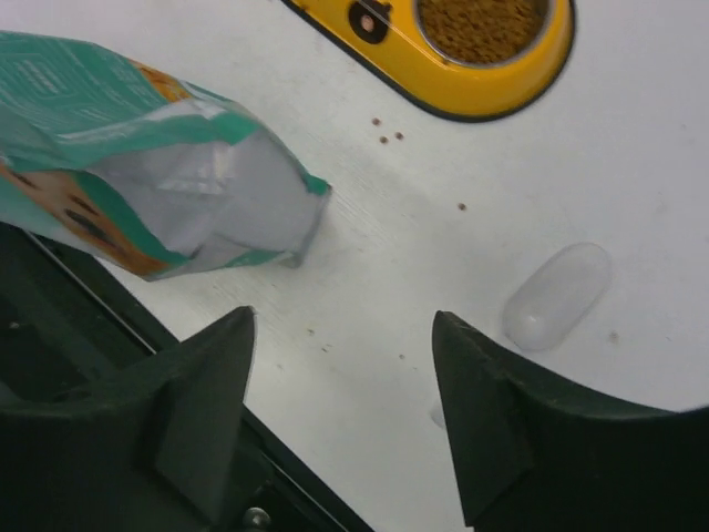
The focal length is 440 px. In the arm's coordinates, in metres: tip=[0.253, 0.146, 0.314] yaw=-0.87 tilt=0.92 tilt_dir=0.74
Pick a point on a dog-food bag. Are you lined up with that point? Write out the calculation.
Dog-food bag: pixel (207, 172)
Where the gripper would land if lowered vertically: (365, 298)
Gap right in the image ≈ -0.072 m
Gap up in the image ≈ 0.068 m
Image right, in the arm's axes = (cos(yaw), sin(yaw)) = (cos(-0.87), sin(-0.87)) = (0.645, -0.764)
Image up, in the arm's axes = (-sin(yaw), cos(yaw)) = (0.764, 0.645)
Move = gap right × image right + gap up × image up = -0.072 × (0.645, -0.764) + 0.068 × (0.764, 0.645) = (0.006, 0.099) m
Goal = tip + move = (0.253, 0.146) + (0.006, 0.099) = (0.259, 0.245) m
Length of the move = √(0.006² + 0.099²) = 0.099 m
Lined up (within 0.02 m)? 0.099 ≥ 0.02, so no
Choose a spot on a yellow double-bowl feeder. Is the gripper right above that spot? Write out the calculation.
Yellow double-bowl feeder: pixel (382, 33)
Where the gripper would land if lowered vertically: (365, 298)
Gap right in the image ≈ 0.019 m
Gap up in the image ≈ 0.267 m
Image right, in the arm's axes = (cos(yaw), sin(yaw)) = (cos(-0.87), sin(-0.87)) = (0.645, -0.764)
Image up, in the arm's axes = (-sin(yaw), cos(yaw)) = (0.764, 0.645)
Move = gap right × image right + gap up × image up = 0.019 × (0.645, -0.764) + 0.267 × (0.764, 0.645) = (0.216, 0.158) m
Goal = tip + move = (0.253, 0.146) + (0.216, 0.158) = (0.469, 0.304) m
Length of the move = √(0.216² + 0.158²) = 0.268 m
Lined up (within 0.02 m)? 0.268 ≥ 0.02, so no
